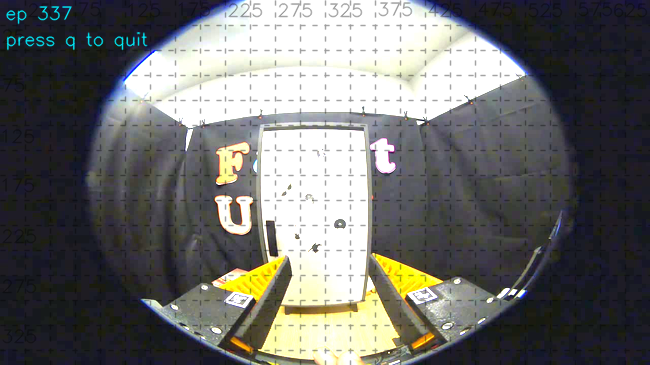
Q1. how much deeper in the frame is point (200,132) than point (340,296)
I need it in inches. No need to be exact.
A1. By about 18 inches.

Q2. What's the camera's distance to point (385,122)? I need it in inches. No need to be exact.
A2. I'd estimate 46 inches.

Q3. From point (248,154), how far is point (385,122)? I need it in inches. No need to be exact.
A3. ~42 inches

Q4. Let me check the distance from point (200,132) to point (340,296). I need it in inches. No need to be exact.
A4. ~63 inches

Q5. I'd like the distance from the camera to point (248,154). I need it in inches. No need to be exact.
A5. Approximately 40 inches.

